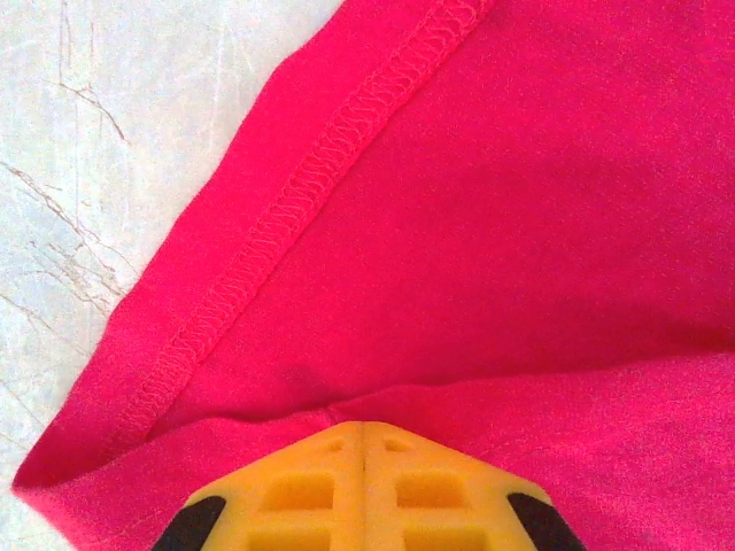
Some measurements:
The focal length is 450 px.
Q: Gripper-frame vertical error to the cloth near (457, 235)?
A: 4.1 centimetres up
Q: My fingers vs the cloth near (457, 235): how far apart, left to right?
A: 1.8 centimetres right
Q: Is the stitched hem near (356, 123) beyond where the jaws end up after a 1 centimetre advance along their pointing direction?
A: Yes
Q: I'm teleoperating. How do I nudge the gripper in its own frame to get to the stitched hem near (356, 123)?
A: 0.2 centimetres left, 6.1 centimetres up and 2.2 centimetres forward
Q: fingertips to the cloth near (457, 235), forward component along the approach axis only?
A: 1.5 centimetres
